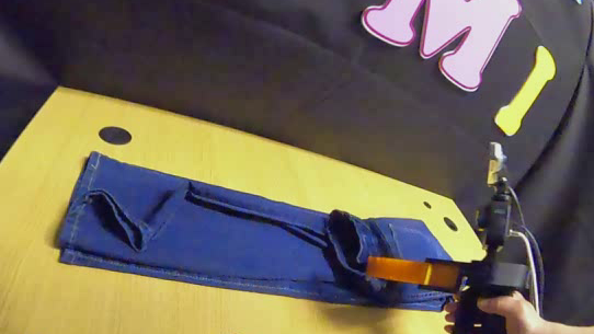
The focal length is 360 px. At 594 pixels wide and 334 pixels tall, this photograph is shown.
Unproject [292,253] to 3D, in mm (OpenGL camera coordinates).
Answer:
(-2, -132, -473)

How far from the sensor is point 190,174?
1.636 feet

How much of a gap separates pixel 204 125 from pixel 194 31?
212 millimetres

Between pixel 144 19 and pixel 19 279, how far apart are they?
1.400ft

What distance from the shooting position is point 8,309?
209 millimetres

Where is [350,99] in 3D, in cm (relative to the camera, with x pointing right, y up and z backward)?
(10.4, 13.5, -62.9)

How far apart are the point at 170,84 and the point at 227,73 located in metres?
0.098

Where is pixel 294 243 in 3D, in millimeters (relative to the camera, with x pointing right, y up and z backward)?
(0, -121, -493)

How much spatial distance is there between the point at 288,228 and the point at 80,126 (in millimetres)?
364

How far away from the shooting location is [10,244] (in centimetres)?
25.8

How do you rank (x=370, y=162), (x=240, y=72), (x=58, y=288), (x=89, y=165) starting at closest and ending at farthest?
1. (x=58, y=288)
2. (x=89, y=165)
3. (x=240, y=72)
4. (x=370, y=162)

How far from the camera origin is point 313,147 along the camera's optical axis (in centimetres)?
71.8

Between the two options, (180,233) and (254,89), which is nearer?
(180,233)

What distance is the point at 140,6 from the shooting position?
414 mm

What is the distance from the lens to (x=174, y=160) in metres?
0.506

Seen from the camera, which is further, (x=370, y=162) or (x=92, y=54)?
(x=370, y=162)

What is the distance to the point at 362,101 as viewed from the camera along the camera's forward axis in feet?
2.091

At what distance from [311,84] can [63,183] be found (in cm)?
43.1

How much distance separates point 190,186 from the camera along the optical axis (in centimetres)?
46.5

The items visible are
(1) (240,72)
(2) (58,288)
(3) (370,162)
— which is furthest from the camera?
(3) (370,162)

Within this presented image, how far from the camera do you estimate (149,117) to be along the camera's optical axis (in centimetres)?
56.0

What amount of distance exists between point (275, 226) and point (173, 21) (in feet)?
1.203
